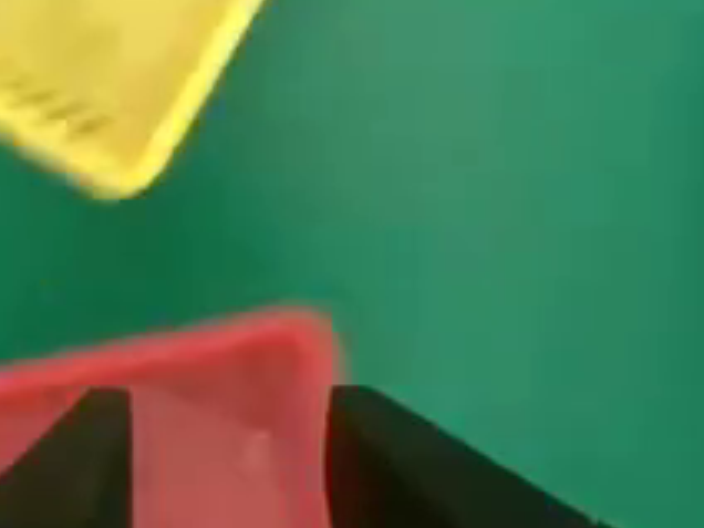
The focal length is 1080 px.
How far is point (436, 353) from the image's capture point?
0.973ft

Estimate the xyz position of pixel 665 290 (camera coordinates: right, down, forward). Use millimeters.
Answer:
(79, 7, 302)

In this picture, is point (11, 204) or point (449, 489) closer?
point (449, 489)

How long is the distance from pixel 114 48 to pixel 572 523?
0.736ft

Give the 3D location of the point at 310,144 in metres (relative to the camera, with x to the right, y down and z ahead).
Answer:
(-0.012, -0.032, 0.289)

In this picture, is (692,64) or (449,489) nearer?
(449,489)

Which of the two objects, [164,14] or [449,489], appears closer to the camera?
[449,489]

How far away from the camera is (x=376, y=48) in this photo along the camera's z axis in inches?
11.39

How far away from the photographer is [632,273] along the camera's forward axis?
0.988 ft

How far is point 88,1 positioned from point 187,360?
98mm

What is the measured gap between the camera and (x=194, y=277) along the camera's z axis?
28.8 cm

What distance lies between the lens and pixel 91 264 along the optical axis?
11.19 inches

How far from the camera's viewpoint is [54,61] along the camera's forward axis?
0.902 ft

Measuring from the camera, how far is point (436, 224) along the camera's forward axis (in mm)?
294

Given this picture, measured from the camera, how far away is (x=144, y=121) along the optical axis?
0.913ft

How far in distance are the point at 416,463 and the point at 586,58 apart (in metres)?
0.23

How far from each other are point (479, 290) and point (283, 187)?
58mm

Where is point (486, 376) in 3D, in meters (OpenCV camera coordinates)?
(0.034, 0.030, 0.298)

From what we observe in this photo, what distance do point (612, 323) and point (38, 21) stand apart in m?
0.17

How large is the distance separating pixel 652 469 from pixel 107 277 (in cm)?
15.2

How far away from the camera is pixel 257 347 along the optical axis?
284 millimetres
